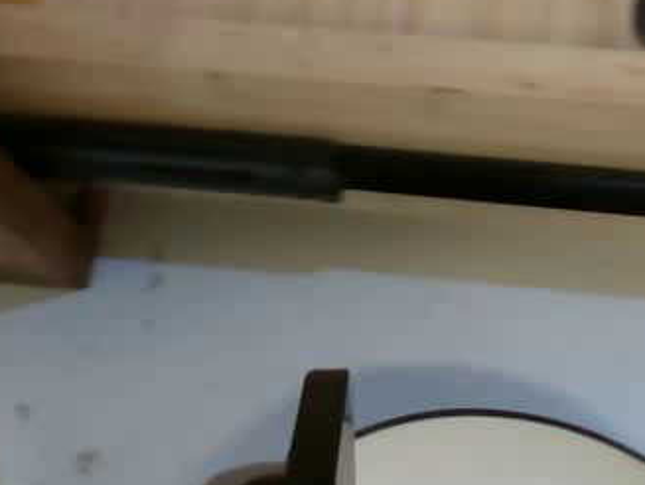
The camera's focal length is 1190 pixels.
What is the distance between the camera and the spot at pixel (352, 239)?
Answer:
Approximately 0.400 m.
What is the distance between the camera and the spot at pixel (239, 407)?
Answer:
Approximately 0.388 m.
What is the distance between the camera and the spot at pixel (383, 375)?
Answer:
Approximately 0.384 m.
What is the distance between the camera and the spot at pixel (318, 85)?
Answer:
Approximately 0.296 m.
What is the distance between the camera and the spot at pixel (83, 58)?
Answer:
Approximately 0.302 m.
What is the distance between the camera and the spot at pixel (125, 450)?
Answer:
Approximately 0.389 m.
